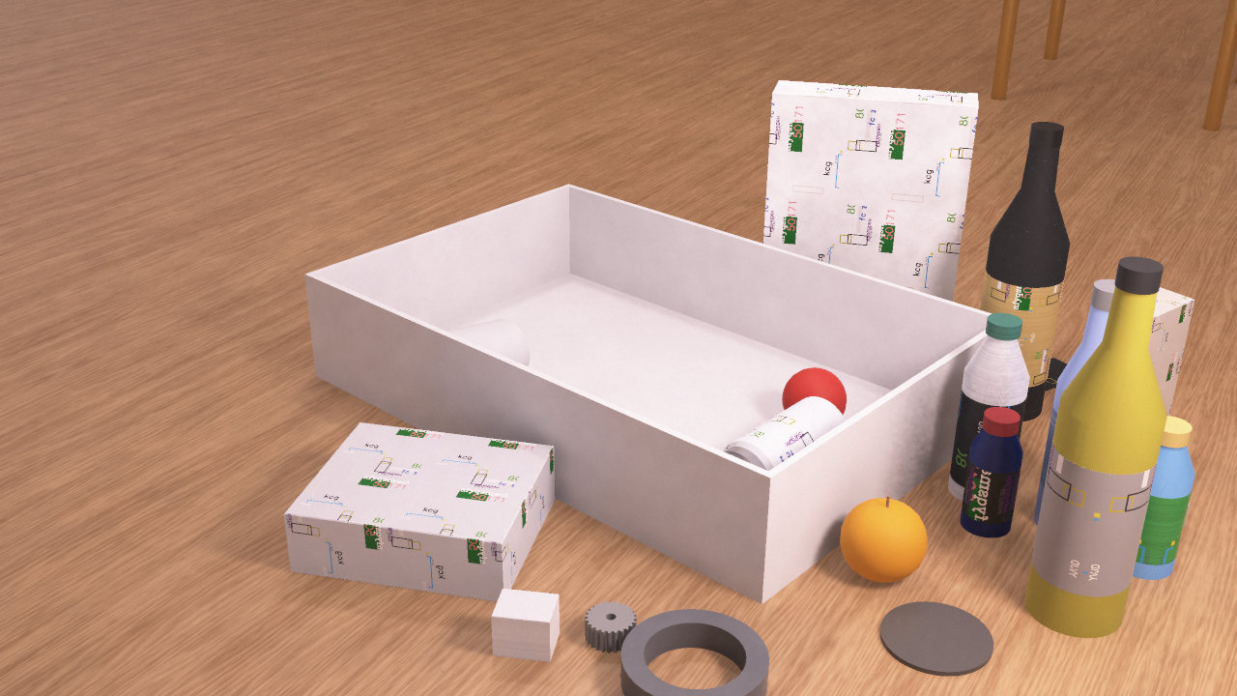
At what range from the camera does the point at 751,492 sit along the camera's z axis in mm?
1023

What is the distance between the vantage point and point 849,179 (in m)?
1.410

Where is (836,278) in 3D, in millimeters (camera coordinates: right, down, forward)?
(233, -74, 1390)

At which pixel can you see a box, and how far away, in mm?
(872,179), 1405 mm

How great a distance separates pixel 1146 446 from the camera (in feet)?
3.110

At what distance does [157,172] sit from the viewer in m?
2.037

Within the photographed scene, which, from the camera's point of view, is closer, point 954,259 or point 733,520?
point 733,520

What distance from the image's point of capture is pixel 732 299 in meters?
1.500

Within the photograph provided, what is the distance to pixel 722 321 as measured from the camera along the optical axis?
1.522 meters

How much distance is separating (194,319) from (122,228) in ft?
1.167

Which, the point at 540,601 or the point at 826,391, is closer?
the point at 540,601

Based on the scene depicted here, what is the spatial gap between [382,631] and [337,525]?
0.318 ft

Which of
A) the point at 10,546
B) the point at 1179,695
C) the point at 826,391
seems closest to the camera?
the point at 1179,695

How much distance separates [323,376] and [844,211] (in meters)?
0.596

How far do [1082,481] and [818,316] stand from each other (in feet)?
1.615

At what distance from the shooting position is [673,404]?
4.449 ft

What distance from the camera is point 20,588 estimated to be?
1069 millimetres

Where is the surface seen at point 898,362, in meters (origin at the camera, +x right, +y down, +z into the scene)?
(0.295, 0.015, 1.371)
